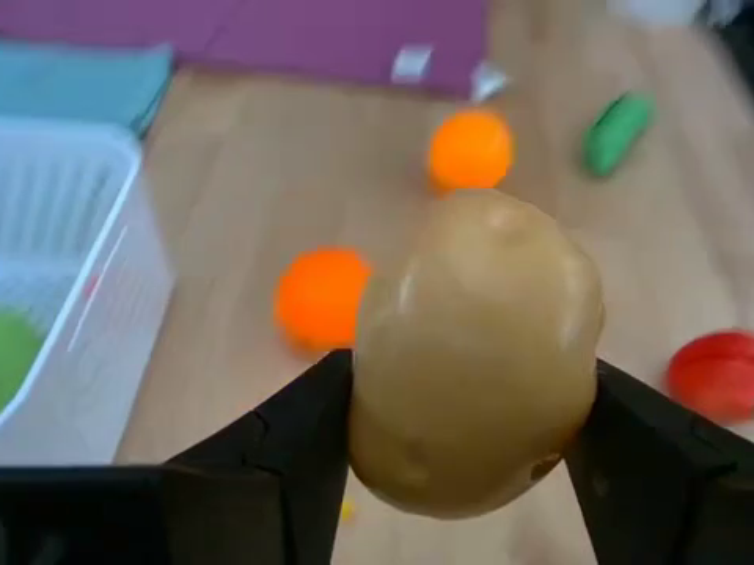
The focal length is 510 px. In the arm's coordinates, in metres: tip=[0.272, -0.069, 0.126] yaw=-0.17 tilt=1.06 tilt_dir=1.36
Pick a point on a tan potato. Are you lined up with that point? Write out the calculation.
Tan potato: at (476, 349)
Spot straight below the gripper: (457, 376)
Gap right in the picture ≈ -0.003 m
Gap up in the picture ≈ -0.017 m (measured in the arm's xy plane; from this camera angle, the point appears above the landing spot)
Picture right, in the arm's axes = (cos(yaw), sin(yaw)) = (cos(-0.17), sin(-0.17)) = (0.986, -0.169)
Picture up, in the arm's axes = (-sin(yaw), cos(yaw)) = (0.169, 0.986)
Move = gap right × picture right + gap up × picture up = -0.003 × (0.986, -0.169) + (-0.017) × (0.169, 0.986) = (-0.006, -0.016) m
Goal = tip + move = (0.272, -0.069) + (-0.006, -0.016) = (0.266, -0.085) m
Distance to move = √((-0.006)² + (-0.016)²) = 0.017 m
Lined up (within 0.02 m)? 0.017 < 0.02, so yes
